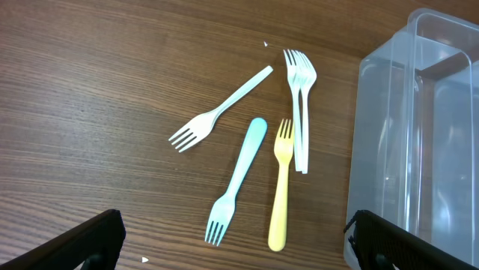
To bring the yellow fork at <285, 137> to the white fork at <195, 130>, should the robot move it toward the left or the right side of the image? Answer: Left.
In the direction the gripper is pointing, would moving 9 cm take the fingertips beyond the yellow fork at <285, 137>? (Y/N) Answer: N.
